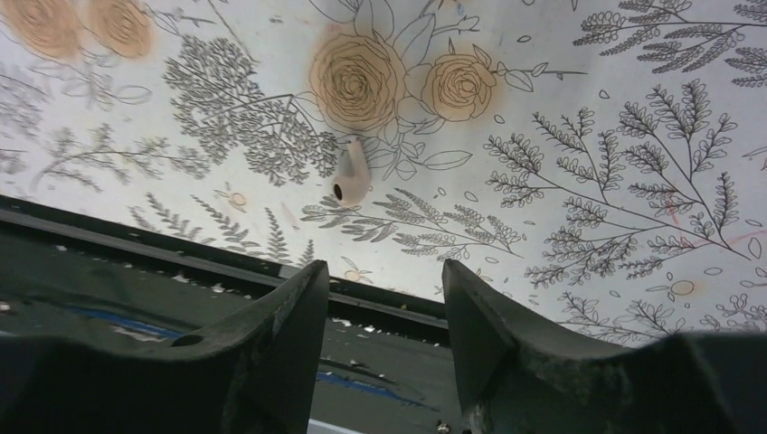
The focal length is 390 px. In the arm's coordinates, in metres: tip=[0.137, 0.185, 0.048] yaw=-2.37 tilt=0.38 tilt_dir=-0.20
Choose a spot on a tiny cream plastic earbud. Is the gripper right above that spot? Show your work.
Tiny cream plastic earbud: pixel (350, 184)
Spot straight below the gripper: (406, 209)
Error right in the image ≈ -0.026 m
Error up in the image ≈ 0.012 m
Image right, in the arm's axes = (cos(yaw), sin(yaw)) = (cos(-2.37), sin(-2.37)) = (-0.717, -0.697)
Image up, in the arm's axes = (-sin(yaw), cos(yaw)) = (0.697, -0.717)
Move = error right × image right + error up × image up = -0.026 × (-0.717, -0.697) + 0.012 × (0.697, -0.717) = (0.027, 0.010) m
New position = tip + move = (0.137, 0.185) + (0.027, 0.010) = (0.164, 0.195) m
Distance to move = √(0.027² + 0.010²) = 0.029 m
Lined up (within 0.02 m)? 0.029 ≥ 0.02, so no
